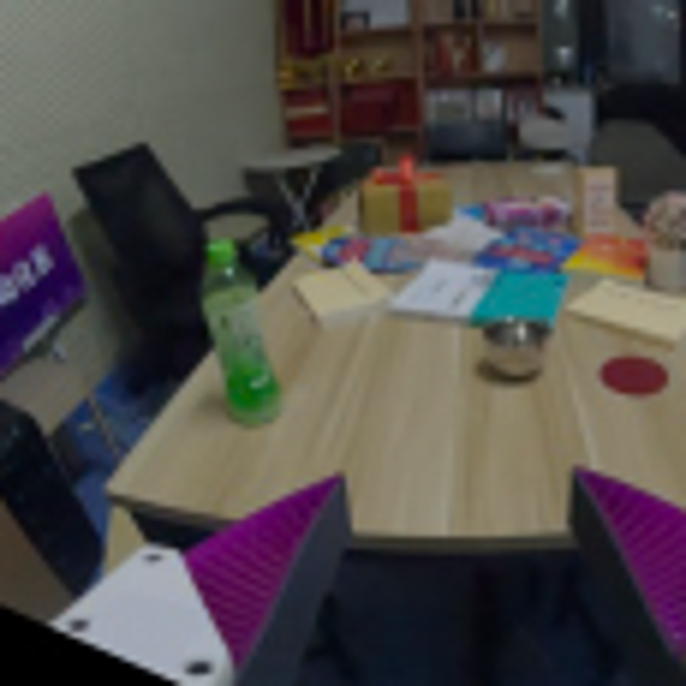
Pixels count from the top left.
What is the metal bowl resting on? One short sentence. It is resting on a light wooden table.
Please tell me the depth of the wooden tabletop at (444, 438) as seen from the camera. (in inches) Answer in a sentence. In camera coordinates, the wooden tabletop at (444, 438) has a depth of 22.4 inches.
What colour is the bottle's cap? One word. Green
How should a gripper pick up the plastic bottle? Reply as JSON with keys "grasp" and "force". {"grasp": "around the middle of the body, keeping it upright", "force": "gentle but firm, without crushing the plastic"}
